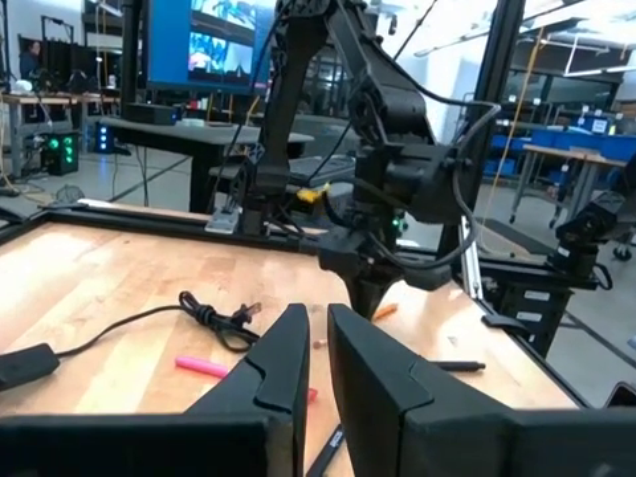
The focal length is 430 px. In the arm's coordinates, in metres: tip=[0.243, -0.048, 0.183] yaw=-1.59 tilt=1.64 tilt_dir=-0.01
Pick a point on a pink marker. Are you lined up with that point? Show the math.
Pink marker: pixel (198, 365)
Where the gripper would land if lowered vertically: below the picture
Gap right in the picture ≈ -0.058 m
Gap up in the picture ≈ 0.267 m
Picture right, in the arm's axes = (cos(yaw), sin(yaw)) = (cos(-1.59), sin(-1.59)) = (-0.019, -1.000)
Picture up, in the arm's axes = (-sin(yaw), cos(yaw)) = (1.000, -0.019)
Move = gap right · picture right + gap up · picture up = -0.058 · (-0.019, -1.000) + 0.267 · (1.000, -0.019) = (0.268, 0.053) m
New position = tip + move = (0.243, -0.048) + (0.268, 0.053) = (0.511, 0.005) m
Distance to move = √(0.268² + 0.053²) = 0.273 m
Lined up (within 0.02 m)? 0.273 ≥ 0.02, so no
